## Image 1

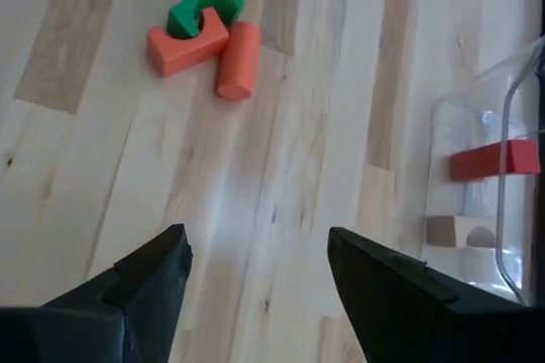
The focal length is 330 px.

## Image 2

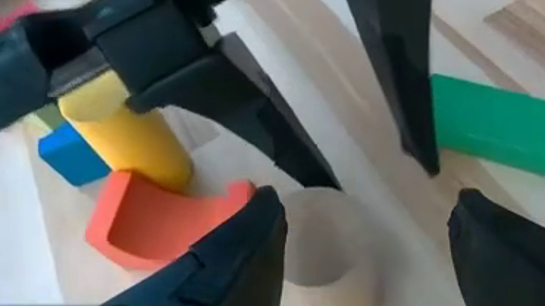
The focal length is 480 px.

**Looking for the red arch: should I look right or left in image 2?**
left

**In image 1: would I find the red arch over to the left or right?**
left

